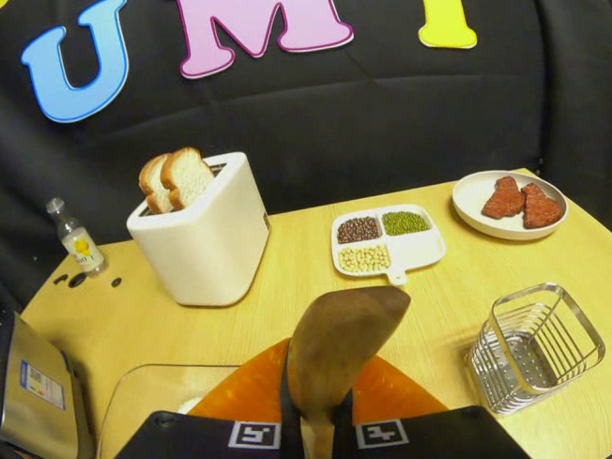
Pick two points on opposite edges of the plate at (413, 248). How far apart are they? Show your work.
Real size ≈ 16.4 cm
Opposite edges: (332, 255), (442, 238)
Size in the image = √((442 - 332)² + (255 - 238)²) = 111 px
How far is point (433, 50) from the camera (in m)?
0.548
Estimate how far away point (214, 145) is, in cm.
58.5
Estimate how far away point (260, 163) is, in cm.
62.3
